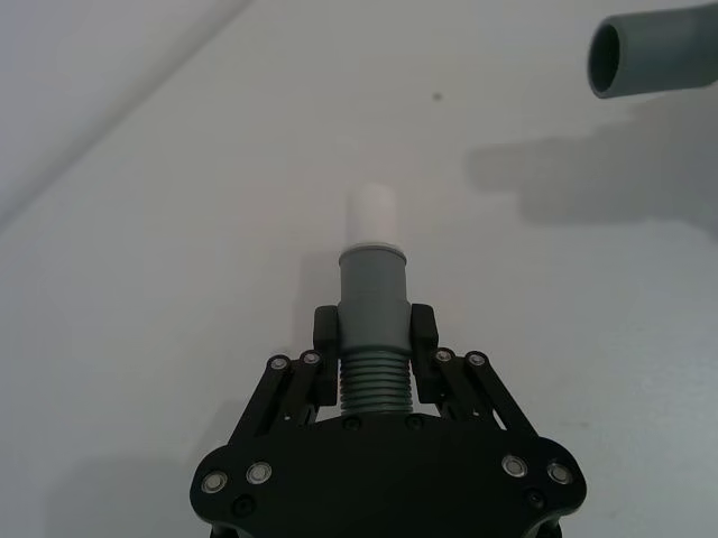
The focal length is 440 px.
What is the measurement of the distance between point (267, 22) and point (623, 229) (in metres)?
0.205

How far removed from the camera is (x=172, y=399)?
146 mm

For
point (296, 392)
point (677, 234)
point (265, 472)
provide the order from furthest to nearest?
point (677, 234) > point (296, 392) > point (265, 472)

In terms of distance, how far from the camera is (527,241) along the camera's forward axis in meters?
0.169

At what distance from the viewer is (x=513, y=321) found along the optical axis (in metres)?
0.155

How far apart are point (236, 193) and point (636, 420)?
6.59 inches

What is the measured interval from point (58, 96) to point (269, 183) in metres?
0.128

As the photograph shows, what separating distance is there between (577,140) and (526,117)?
2.4cm

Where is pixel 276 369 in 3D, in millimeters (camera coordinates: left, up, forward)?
(26, -33, 135)

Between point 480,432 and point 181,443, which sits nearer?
point 480,432

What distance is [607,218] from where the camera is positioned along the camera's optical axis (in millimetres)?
175

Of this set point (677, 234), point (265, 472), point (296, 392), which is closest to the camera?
point (265, 472)

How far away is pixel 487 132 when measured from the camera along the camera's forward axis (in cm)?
19.6

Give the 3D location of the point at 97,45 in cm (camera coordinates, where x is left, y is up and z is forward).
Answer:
(13.8, 11.4, 22.9)

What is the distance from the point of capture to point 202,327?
0.158 meters

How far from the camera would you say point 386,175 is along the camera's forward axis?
7.27 inches

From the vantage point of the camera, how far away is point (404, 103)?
0.206m

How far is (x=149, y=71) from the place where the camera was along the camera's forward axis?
0.745 feet

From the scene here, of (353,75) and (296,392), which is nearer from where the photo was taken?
(296,392)

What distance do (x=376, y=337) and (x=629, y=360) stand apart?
0.086 meters

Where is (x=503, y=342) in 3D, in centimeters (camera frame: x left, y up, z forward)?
(-4.9, -2.7, 15.1)

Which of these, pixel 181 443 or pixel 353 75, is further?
pixel 353 75

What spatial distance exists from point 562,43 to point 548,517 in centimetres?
22.8
